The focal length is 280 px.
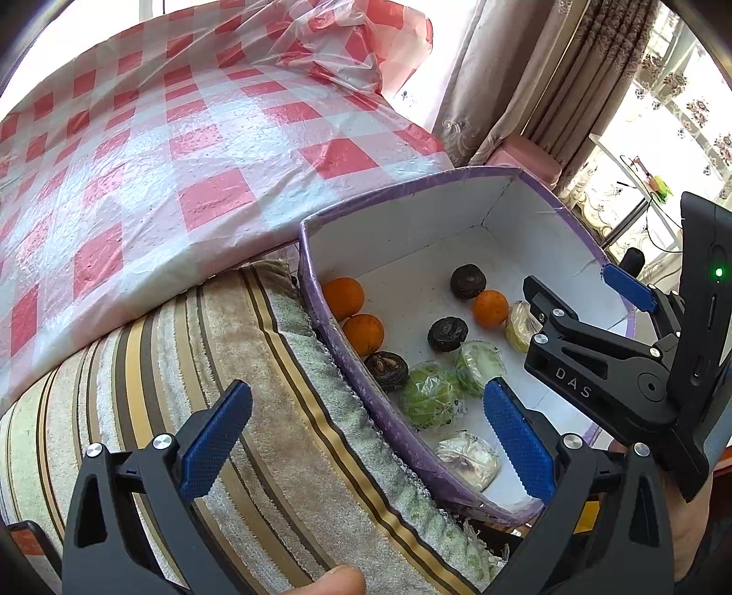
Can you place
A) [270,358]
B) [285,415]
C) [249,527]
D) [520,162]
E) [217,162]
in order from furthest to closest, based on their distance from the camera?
[520,162] > [217,162] > [270,358] > [285,415] > [249,527]

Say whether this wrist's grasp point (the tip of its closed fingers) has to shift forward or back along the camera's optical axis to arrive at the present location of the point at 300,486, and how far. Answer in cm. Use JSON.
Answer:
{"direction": "back", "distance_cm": 2.8}

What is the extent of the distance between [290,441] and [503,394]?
9.4cm

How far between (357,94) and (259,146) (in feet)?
0.593

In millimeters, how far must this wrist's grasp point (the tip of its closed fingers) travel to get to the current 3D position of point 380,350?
139

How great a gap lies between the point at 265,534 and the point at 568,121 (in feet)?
5.333

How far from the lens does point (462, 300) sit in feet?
1.036

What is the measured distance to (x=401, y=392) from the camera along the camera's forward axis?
0.776 ft

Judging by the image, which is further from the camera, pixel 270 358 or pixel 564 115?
pixel 564 115

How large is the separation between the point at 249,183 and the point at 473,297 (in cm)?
25.6

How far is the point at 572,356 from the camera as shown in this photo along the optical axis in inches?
4.10

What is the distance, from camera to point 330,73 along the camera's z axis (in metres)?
0.304

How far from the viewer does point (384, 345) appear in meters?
0.273

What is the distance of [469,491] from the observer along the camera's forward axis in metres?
0.115

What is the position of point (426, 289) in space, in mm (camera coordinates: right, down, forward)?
(66, -16, 313)

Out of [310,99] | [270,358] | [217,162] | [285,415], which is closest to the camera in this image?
[285,415]

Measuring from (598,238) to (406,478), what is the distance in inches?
73.79

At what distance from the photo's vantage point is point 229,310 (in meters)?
0.158

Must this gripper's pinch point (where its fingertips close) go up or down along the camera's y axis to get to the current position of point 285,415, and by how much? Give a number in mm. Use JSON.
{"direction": "down", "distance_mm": 19}

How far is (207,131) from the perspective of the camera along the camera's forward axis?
226 millimetres

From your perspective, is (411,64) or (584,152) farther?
(584,152)

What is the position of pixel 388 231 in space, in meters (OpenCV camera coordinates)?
(0.019, -0.068, 0.261)

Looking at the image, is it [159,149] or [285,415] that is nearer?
[285,415]

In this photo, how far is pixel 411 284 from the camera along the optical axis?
0.313m

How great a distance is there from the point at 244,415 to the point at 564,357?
139 millimetres

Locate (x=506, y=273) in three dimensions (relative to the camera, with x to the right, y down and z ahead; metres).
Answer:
(0.190, -0.041, 0.352)

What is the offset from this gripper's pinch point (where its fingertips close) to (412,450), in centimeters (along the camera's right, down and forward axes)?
(2.4, 4.2, 0.3)
